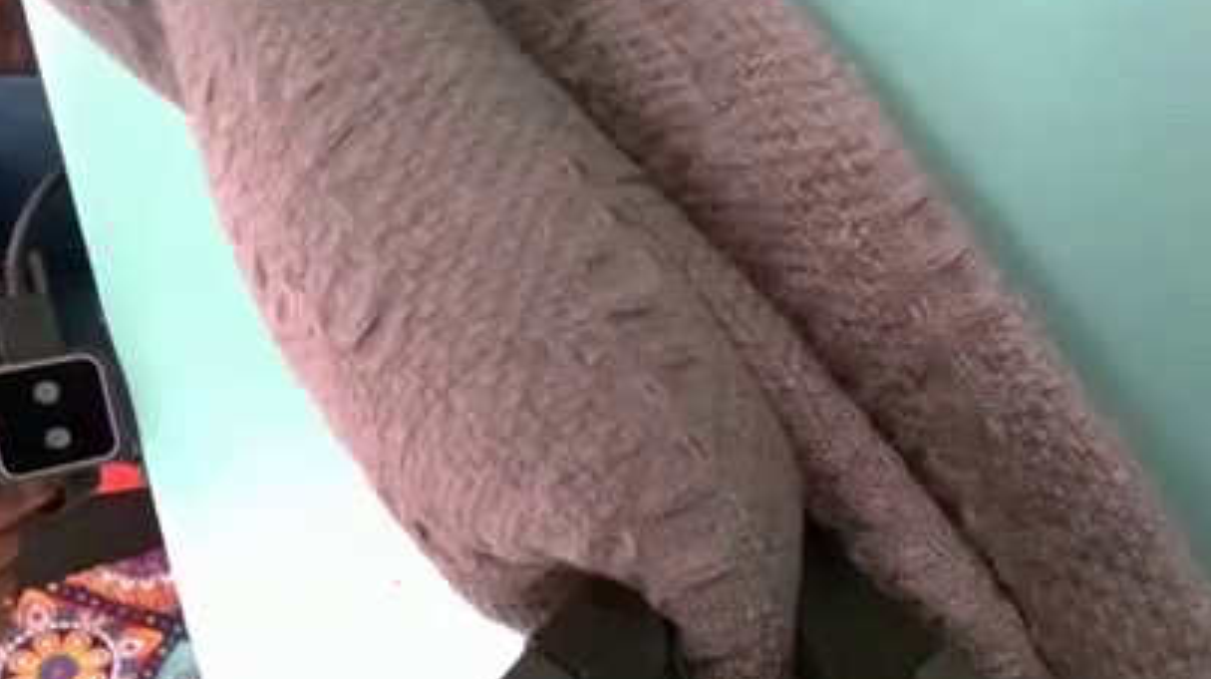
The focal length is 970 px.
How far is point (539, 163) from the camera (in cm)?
10.6
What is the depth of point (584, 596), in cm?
8.5
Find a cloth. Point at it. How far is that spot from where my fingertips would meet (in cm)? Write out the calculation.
Where the fingertips would meet: at (690, 570), depth ≈ 10.9 cm
Cloth: at (656, 336), depth ≈ 9.7 cm
Forward = object depth - fingertip depth = 9.7 - 10.9 = -1.2 cm
Right of the fingertips ≈ -0.5 cm
Down from the fingertips ≈ -2.5 cm
Total distance = √(forward² + right² + down²) = √((-1.2)² + (-0.5)² + (-2.5)²) = 2.8 cm
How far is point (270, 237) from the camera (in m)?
0.110
